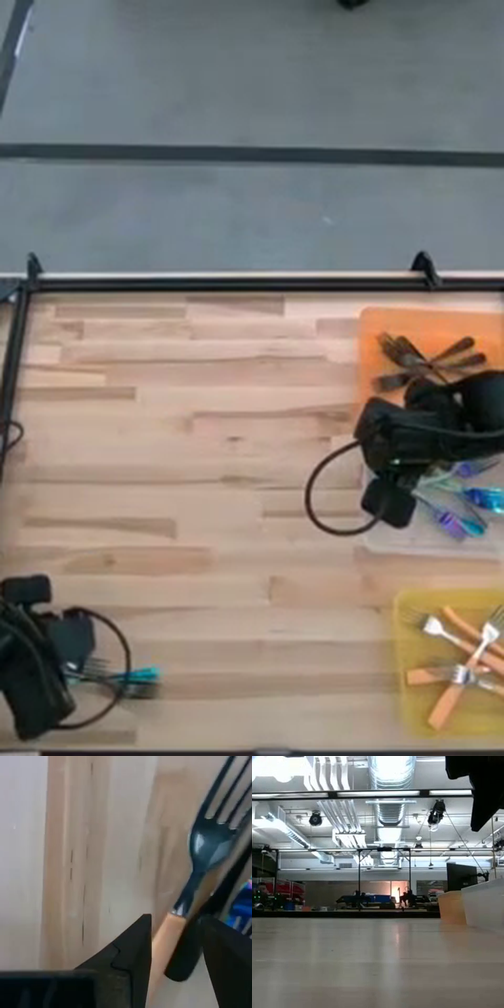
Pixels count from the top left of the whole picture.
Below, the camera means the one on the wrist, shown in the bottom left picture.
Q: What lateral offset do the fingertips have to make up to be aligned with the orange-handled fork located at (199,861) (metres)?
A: 0.011 right
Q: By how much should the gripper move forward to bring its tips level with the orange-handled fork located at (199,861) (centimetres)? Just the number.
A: 1.3
